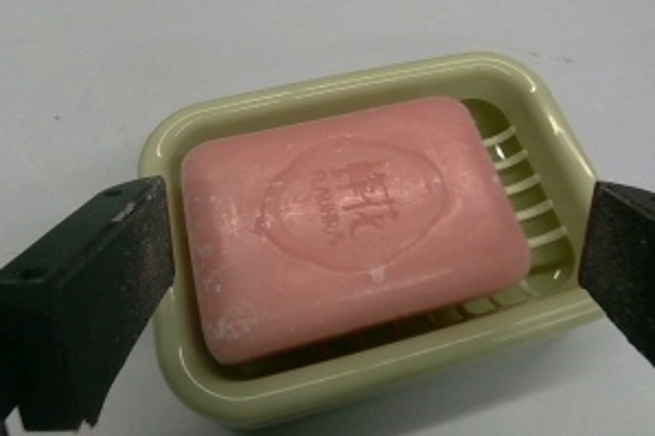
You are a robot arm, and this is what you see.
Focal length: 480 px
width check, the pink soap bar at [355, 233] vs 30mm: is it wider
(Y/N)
Y
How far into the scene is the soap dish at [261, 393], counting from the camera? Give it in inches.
4
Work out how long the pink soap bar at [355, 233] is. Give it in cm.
8
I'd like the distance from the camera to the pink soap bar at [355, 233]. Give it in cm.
11
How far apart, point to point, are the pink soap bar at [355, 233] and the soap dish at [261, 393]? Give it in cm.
4
